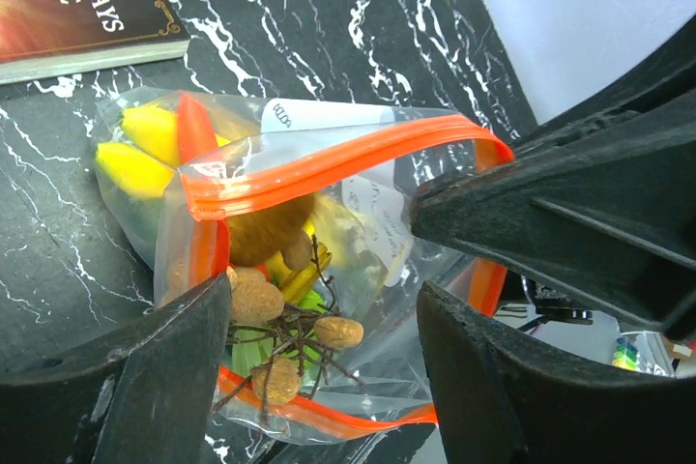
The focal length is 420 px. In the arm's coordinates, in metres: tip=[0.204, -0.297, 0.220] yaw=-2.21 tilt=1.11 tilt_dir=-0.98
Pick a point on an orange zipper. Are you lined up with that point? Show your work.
Orange zipper: pixel (340, 164)
Going straight down, the gripper lands at: (287, 288)
Offset right in the image ≈ -0.017 m, ignoring height (the point only appears right of the landing spot because of the viewpoint)
Offset up in the image ≈ 0.032 m
Image right, in the arm's axes = (cos(yaw), sin(yaw)) = (cos(-2.21), sin(-2.21)) = (-0.597, -0.803)
Image up, in the arm's axes = (-sin(yaw), cos(yaw)) = (0.803, -0.597)
Move = offset right * image right + offset up * image up = -0.017 * (-0.597, -0.803) + 0.032 * (0.803, -0.597) = (0.036, -0.005) m
Goal = tip + move = (0.204, -0.297) + (0.036, -0.005) = (0.240, -0.302) m
Distance to move = sqrt(0.036^2 + (-0.005)^2) = 0.036 m
Lined up (within 0.02 m)? 0.036 >= 0.02, so no
